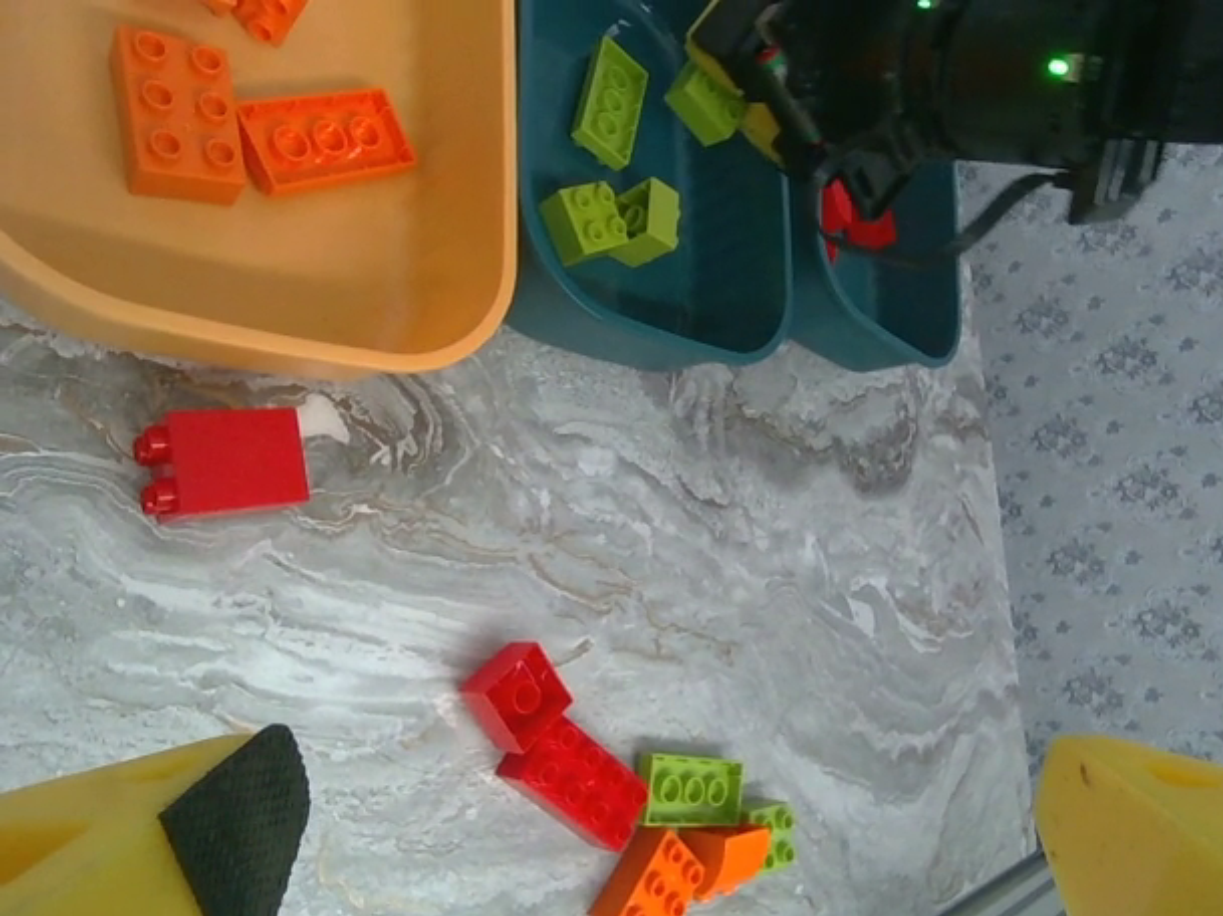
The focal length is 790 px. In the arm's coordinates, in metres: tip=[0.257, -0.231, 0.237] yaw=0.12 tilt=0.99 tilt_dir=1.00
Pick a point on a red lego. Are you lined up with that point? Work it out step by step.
Red lego: pixel (225, 463)
Where the gripper would land if lowered straight down: (180, 719)
Offset right in the picture: about -0.006 m (measured in the arm's xy plane; from this camera angle, the point appears right of the landing spot)
Offset up in the picture: about 0.077 m
Picture right, in the arm's axes = (cos(yaw), sin(yaw)) = (cos(0.12), sin(0.12)) = (0.993, 0.120)
Picture up, in the arm's axes = (-sin(yaw), cos(yaw)) = (-0.120, 0.993)
Move = offset right * picture right + offset up * picture up = -0.006 * (0.993, 0.120) + 0.077 * (-0.120, 0.993) = (-0.015, 0.076) m
New position = tip + move = (0.257, -0.231) + (-0.015, 0.076) = (0.242, -0.155) m
Length of the move = sqrt((-0.015)^2 + 0.076^2) = 0.077 m
Lined up (within 0.02 m)? 0.077 >= 0.02, so no
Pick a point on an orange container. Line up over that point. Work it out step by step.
Orange container: pixel (402, 302)
Where the gripper would land if lowered straight down: (180, 719)
Offset right in the picture: about 0.053 m
Offset up in the picture: about 0.158 m
Picture right, in the arm's axes = (cos(yaw), sin(yaw)) = (cos(0.12), sin(0.12)) = (0.993, 0.120)
Picture up, in the arm's axes = (-sin(yaw), cos(yaw)) = (-0.120, 0.993)
Move = offset right * picture right + offset up * picture up = 0.053 * (0.993, 0.120) + 0.158 * (-0.120, 0.993) = (0.034, 0.163) m
New position = tip + move = (0.257, -0.231) + (0.034, 0.163) = (0.291, -0.068) m
Length of the move = sqrt(0.034^2 + 0.163^2) = 0.167 m
Already lined up (within 0.02 m)? 0.167 >= 0.02, so no
